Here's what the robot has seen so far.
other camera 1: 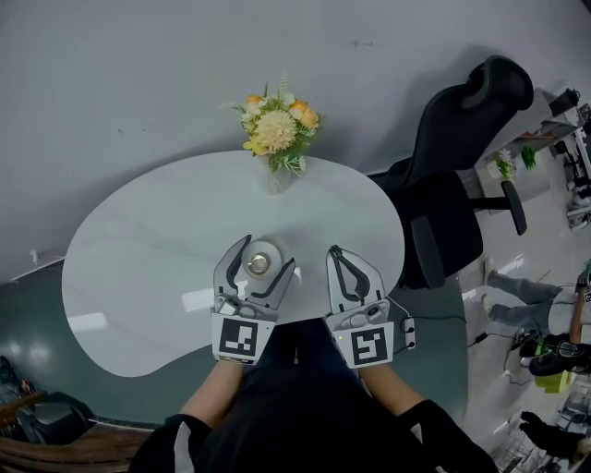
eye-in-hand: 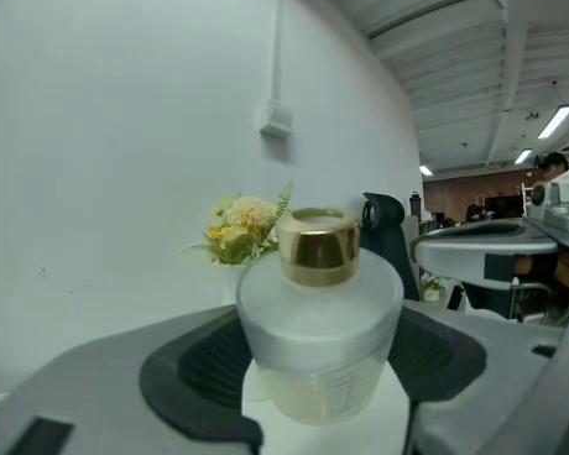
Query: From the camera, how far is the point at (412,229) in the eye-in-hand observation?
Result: The range from the camera to the point at (412,229) in the eye-in-hand observation is 1.002 m.
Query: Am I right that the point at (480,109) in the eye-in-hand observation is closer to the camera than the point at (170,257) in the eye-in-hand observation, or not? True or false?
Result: false
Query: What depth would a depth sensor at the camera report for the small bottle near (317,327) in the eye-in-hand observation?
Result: The depth of the small bottle near (317,327) in the eye-in-hand observation is 0.061 m.
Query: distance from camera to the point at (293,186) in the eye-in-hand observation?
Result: The estimated depth of the point at (293,186) in the eye-in-hand observation from the camera is 0.552 m.
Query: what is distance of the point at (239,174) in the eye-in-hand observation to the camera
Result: Measured from the camera, the point at (239,174) in the eye-in-hand observation is 0.451 m away.
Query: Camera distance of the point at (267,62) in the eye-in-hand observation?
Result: The estimated depth of the point at (267,62) in the eye-in-hand observation from the camera is 0.445 m.
